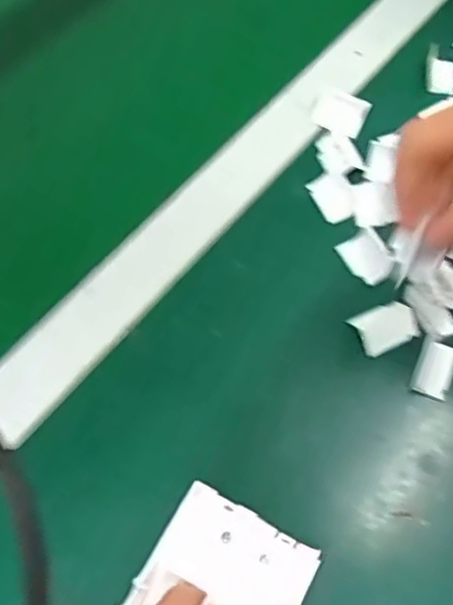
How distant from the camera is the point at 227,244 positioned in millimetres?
413

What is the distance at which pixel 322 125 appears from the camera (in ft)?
1.501

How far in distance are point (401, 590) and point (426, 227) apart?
0.717 ft

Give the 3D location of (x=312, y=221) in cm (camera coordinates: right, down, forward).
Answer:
(5.5, -5.2, 42.5)

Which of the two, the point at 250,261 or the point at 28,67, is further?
the point at 28,67

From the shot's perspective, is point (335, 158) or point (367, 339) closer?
point (367, 339)

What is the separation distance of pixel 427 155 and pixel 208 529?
0.669 ft

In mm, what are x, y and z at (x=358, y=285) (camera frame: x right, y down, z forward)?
(81, -11, 409)

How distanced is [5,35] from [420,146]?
44.8 centimetres

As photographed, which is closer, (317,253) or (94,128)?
(317,253)

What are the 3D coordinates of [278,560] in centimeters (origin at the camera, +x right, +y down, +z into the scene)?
(2.5, 12.1, 32.8)

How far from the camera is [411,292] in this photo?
0.395 m

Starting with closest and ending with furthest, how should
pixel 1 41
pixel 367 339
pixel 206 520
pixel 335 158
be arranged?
pixel 206 520 < pixel 367 339 < pixel 335 158 < pixel 1 41

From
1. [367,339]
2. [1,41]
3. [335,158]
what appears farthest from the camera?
[1,41]

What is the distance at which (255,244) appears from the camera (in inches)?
16.36

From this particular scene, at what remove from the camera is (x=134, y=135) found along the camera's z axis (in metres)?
0.634

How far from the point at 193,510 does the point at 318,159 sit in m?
0.240

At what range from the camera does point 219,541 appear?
1.096ft

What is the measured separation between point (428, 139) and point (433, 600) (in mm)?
268

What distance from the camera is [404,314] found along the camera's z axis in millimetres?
392

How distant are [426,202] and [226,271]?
14.1 cm

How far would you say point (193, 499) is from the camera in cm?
33.4

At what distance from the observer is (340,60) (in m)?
0.482
